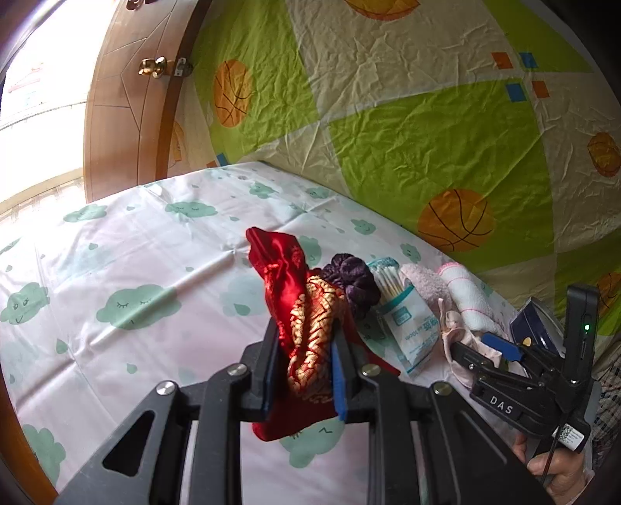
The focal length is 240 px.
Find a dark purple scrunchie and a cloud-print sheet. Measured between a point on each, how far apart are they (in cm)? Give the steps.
Dark purple scrunchie: at (348, 272), depth ≈ 20.4 cm
Cloud-print sheet: at (160, 255), depth ≈ 19.6 cm
Gap across the image ≈ 17.5 cm
Depth gap = 20.4 - 19.6 = 0.8 cm
Distance = √(gap across the image² + depth gap²) = √(17.5² + 0.8²) = 17.5 cm
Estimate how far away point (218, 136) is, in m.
0.517
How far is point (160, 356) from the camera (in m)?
0.128
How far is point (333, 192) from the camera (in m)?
0.475
